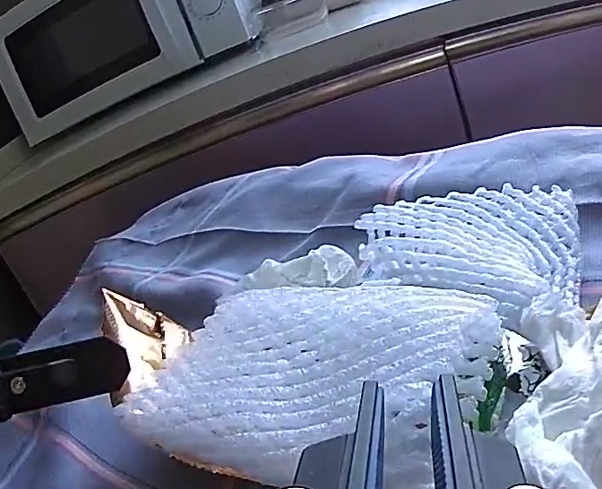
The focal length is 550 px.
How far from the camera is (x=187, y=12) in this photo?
80.3cm

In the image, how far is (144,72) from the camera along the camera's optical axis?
0.83m

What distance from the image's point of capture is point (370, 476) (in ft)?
0.28

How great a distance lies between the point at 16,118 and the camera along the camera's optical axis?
0.96 m

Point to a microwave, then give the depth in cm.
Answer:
[111,38], 81.8 cm

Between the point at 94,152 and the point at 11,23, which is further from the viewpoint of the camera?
the point at 11,23

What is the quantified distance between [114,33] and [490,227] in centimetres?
76.9

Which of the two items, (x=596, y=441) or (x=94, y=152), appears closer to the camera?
(x=596, y=441)

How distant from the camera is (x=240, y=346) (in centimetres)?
17.1

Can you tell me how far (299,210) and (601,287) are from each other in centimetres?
22.3

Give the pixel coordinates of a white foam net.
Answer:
(326, 360)

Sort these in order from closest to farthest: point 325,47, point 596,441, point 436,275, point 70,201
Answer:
point 596,441 → point 436,275 → point 325,47 → point 70,201

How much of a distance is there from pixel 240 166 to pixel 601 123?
47.8 cm

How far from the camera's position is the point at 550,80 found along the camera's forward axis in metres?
0.62

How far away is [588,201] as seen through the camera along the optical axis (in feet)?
0.88

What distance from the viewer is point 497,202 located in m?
0.26

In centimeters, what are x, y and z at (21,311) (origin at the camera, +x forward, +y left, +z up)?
(85.1, 48.2, -10.7)

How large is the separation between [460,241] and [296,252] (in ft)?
0.46

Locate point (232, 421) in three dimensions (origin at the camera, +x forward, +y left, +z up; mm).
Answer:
(149, 20, -49)
